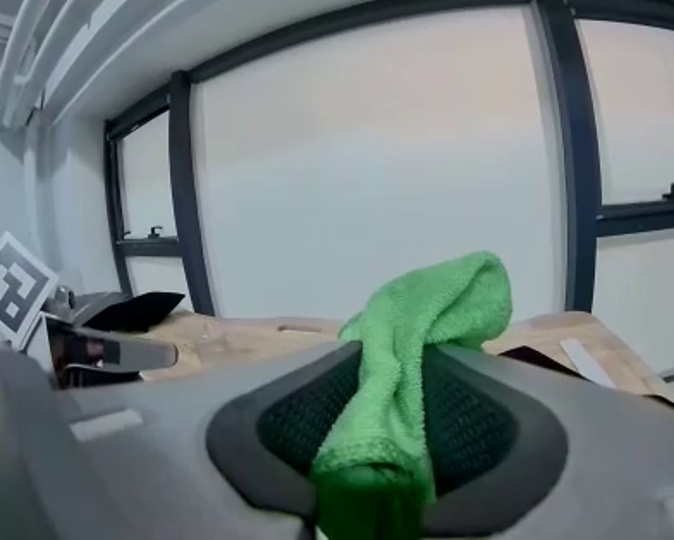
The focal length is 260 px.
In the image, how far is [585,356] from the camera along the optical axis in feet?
1.013

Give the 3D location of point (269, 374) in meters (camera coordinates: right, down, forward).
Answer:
(-0.022, 0.033, 0.082)

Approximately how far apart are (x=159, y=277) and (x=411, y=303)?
1.811 metres

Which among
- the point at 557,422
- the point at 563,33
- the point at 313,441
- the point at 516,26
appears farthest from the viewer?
the point at 516,26

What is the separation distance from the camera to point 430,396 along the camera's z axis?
0.093 meters

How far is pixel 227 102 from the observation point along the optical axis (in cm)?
102.9

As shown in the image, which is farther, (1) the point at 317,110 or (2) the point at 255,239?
(2) the point at 255,239

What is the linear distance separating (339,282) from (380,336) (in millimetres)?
954

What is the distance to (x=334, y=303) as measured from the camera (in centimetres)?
110.2

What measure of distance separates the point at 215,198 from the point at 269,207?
32.6 centimetres

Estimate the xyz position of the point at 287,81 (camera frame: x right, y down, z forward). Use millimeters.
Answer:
(-230, -736, 886)

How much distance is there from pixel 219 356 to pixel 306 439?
0.515m

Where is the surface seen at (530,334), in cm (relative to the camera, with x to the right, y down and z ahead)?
(37.1, 14.5, 42.9)

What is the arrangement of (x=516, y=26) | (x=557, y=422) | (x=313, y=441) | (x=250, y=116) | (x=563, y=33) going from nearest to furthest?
(x=557, y=422)
(x=313, y=441)
(x=563, y=33)
(x=516, y=26)
(x=250, y=116)

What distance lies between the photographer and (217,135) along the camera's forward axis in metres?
1.100

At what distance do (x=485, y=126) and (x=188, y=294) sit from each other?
160.8 centimetres

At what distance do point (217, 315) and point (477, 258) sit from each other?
59.68 inches

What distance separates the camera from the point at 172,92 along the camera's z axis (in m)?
1.045

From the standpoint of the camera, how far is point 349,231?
0.972 meters

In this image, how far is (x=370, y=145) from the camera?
839mm

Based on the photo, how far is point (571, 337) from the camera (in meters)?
0.369

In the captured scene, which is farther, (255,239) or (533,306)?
(255,239)

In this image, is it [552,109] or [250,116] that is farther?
[250,116]
